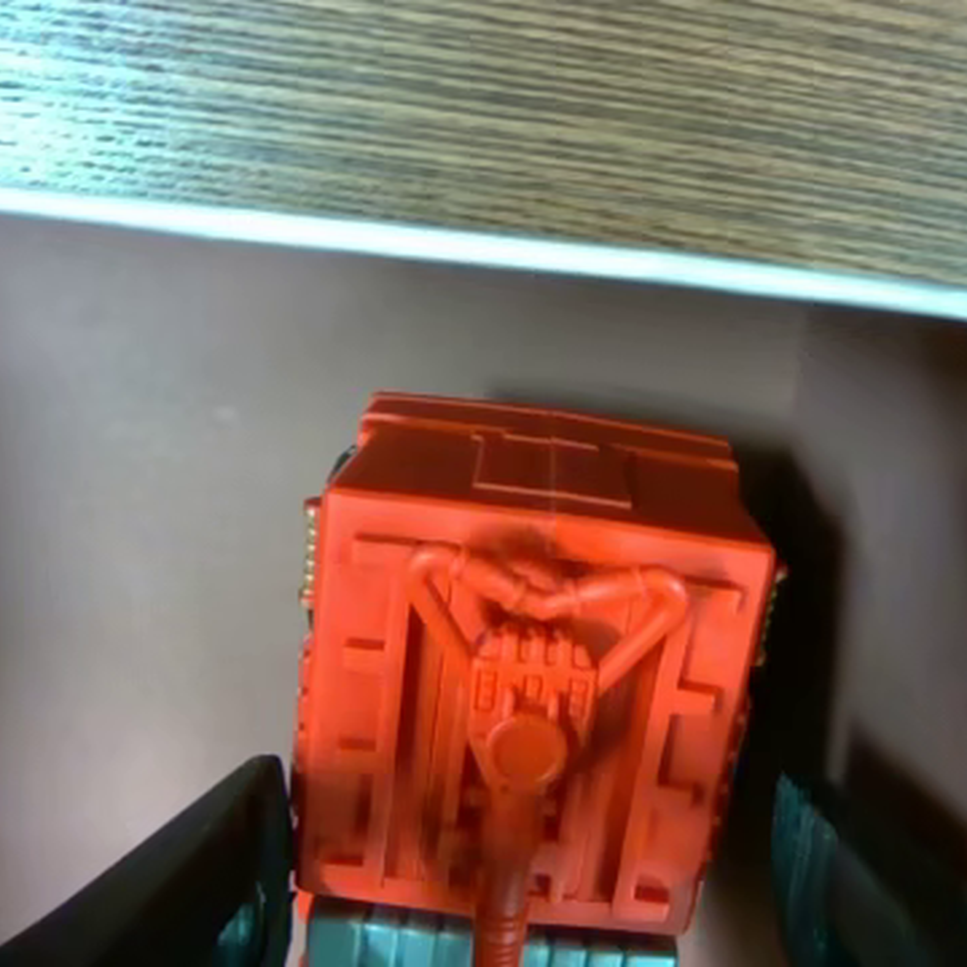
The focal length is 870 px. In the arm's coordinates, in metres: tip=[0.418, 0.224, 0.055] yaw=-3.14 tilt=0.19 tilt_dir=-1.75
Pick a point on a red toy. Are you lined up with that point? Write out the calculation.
Red toy: pixel (530, 646)
Spot straight below the gripper: (546, 800)
Offset right in the picture: about -0.002 m
Offset up in the picture: about 0.021 m
Picture right, in the arm's axes = (cos(yaw), sin(yaw)) = (cos(-3.14), sin(-3.14)) = (-1.000, -0.002)
Picture up, in the arm's axes = (-sin(yaw), cos(yaw)) = (0.002, -1.000)
Move = offset right * picture right + offset up * picture up = -0.002 * (-1.000, -0.002) + 0.021 * (0.002, -1.000) = (0.002, -0.021) m
New position = tip + move = (0.418, 0.224) + (0.002, -0.021) = (0.420, 0.203) m
Length of the move = sqrt(0.002^2 + (-0.021)^2) = 0.021 m
Lined up (within 0.02 m)? 0.021 >= 0.02, so no
